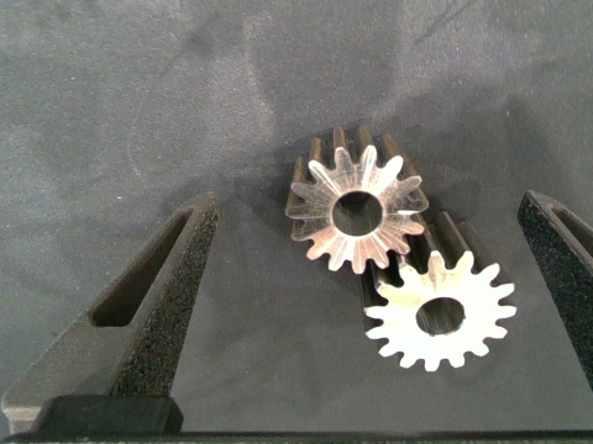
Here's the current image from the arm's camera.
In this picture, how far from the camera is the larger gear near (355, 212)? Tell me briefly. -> From the lens, the larger gear near (355, 212) is about 0.128 metres away.
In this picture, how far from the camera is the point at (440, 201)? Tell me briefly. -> From the lens, the point at (440, 201) is about 0.141 metres away.
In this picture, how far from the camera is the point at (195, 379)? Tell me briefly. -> From the lens, the point at (195, 379) is about 0.190 metres away.
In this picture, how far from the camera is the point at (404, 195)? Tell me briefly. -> From the lens, the point at (404, 195) is about 0.114 metres away.
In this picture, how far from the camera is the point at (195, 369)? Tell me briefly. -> From the lens, the point at (195, 369) is about 0.187 metres away.
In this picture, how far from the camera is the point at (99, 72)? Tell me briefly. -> From the lens, the point at (99, 72) is about 0.129 metres away.
